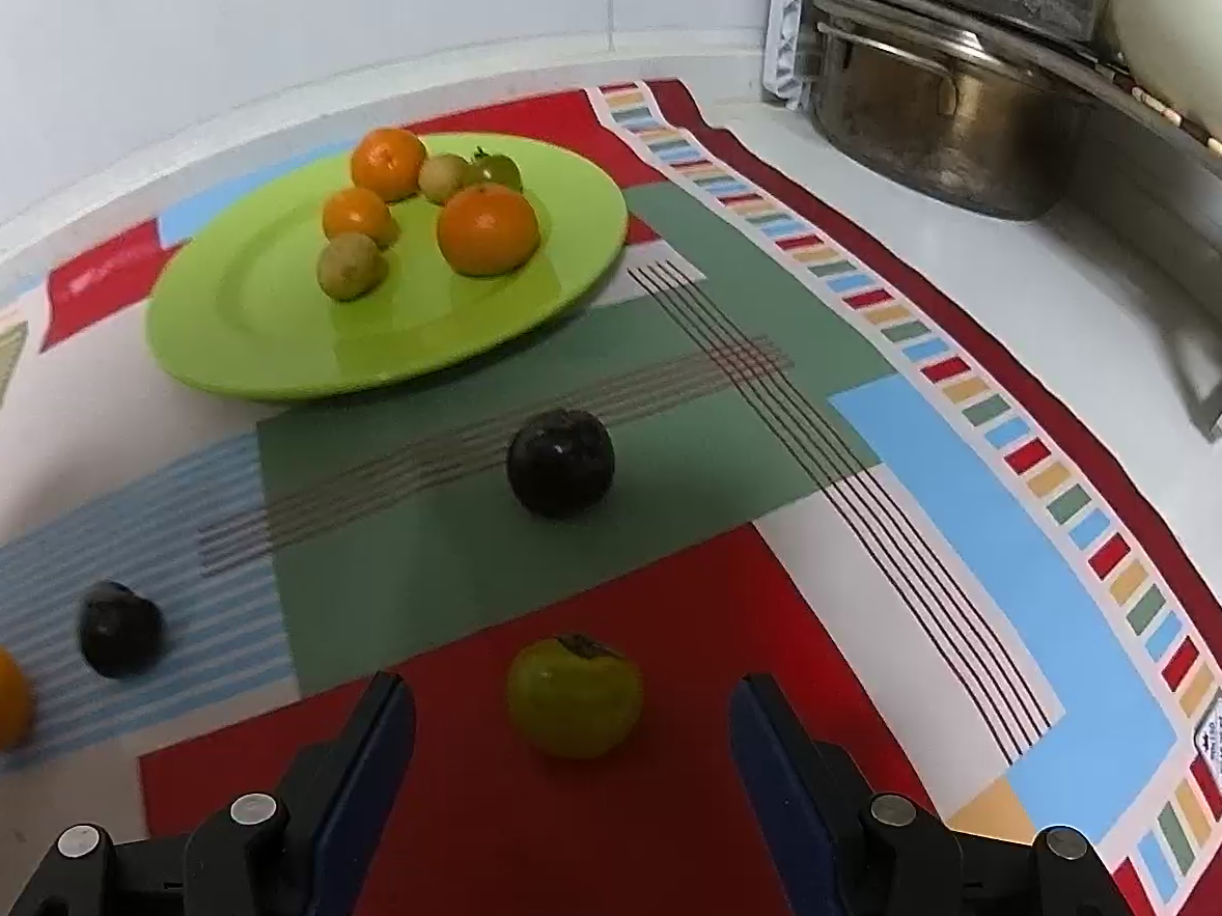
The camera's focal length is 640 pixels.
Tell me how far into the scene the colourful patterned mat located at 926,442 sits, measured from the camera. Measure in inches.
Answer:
7.7 in
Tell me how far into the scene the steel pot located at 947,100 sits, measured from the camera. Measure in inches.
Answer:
10.3 in
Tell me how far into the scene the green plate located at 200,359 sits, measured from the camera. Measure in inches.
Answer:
8.2 in
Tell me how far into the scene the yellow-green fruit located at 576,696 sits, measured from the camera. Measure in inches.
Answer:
5.0 in
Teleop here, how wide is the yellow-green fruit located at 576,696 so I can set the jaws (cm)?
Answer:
2.9 cm
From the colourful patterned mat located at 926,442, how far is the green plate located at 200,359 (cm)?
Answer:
26.5 cm
